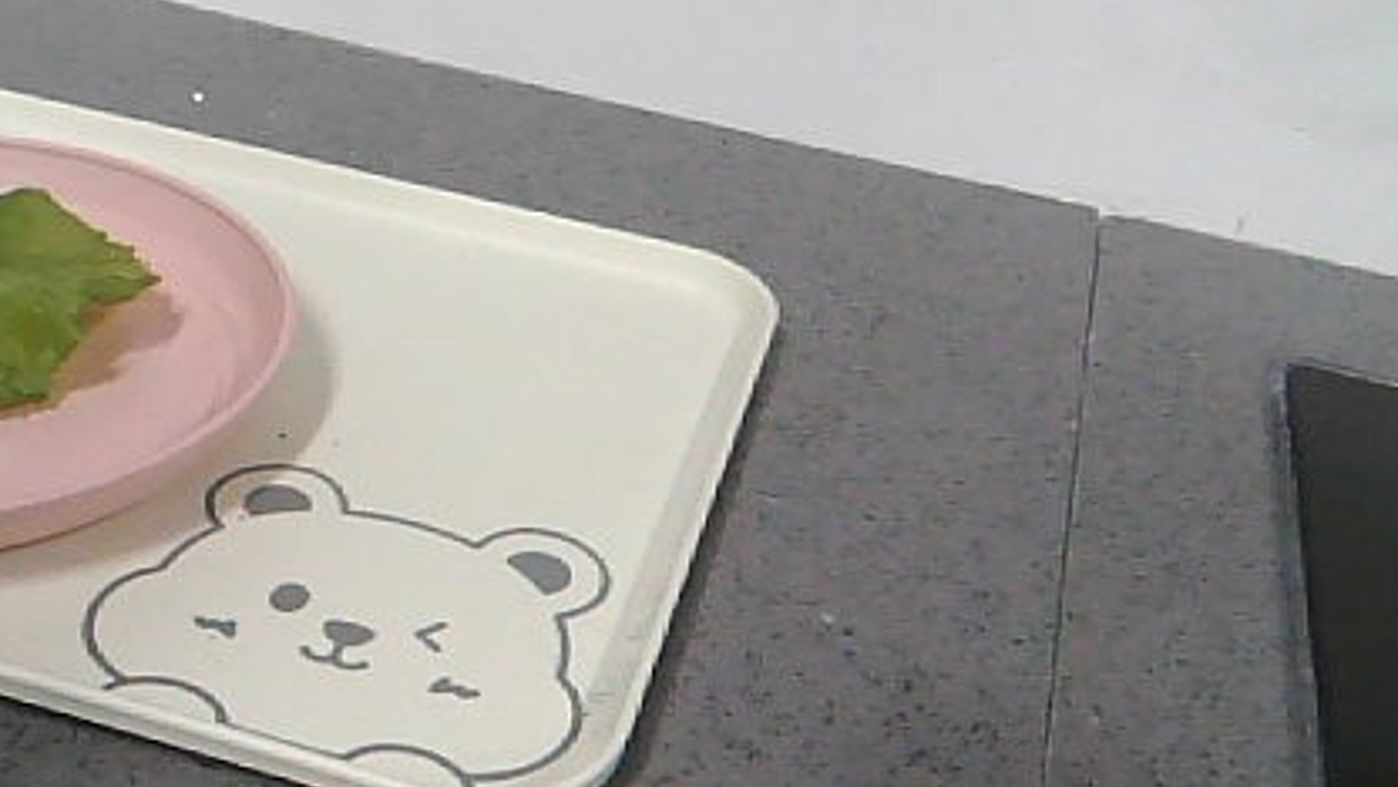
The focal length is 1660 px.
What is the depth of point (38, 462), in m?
0.42
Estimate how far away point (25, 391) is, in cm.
43.4
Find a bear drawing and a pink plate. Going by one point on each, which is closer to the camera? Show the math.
Bear drawing: at (384, 640), depth ≈ 38.7 cm
Pink plate: at (176, 361), depth ≈ 46.7 cm
Compare the depths: 38.7 < 46.7
Closer to the camera: bear drawing
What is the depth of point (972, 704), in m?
0.40
